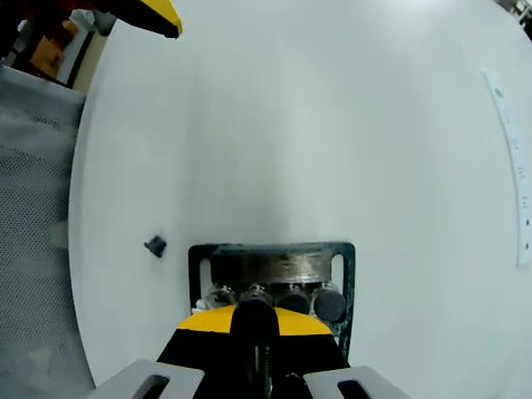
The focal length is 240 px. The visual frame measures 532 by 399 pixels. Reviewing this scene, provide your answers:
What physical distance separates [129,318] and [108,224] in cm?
9.8

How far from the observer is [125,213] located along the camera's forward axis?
0.199 metres

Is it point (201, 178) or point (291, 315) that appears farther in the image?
point (201, 178)

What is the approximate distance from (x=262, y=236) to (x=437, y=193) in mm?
180

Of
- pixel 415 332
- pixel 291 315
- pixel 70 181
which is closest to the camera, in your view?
pixel 291 315

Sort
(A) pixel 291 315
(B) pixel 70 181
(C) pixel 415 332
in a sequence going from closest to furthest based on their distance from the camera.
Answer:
(A) pixel 291 315, (C) pixel 415 332, (B) pixel 70 181

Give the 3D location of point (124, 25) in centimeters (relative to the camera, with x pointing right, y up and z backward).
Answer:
(-20.6, 26.3, -23.4)

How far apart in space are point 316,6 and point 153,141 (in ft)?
0.859

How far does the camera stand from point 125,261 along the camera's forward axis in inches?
7.61

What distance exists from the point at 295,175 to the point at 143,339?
21.7 centimetres

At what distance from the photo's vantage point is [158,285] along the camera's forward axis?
0.623 feet

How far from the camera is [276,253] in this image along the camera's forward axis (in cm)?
15.0

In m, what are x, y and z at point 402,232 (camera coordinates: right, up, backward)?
(0.125, -0.030, -0.191)

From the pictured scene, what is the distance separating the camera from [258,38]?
0.717ft

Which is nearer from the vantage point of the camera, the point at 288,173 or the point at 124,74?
the point at 288,173

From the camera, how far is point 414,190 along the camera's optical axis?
0.640 ft

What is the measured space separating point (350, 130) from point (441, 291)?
0.626 ft

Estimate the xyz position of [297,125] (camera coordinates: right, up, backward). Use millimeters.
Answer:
(29, 66, -204)

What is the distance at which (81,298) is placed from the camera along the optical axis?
18.9 cm

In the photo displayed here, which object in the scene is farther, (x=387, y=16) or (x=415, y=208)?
(x=387, y=16)

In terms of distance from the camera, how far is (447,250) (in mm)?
187

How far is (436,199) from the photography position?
193 mm

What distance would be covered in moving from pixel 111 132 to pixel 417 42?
39.9 centimetres
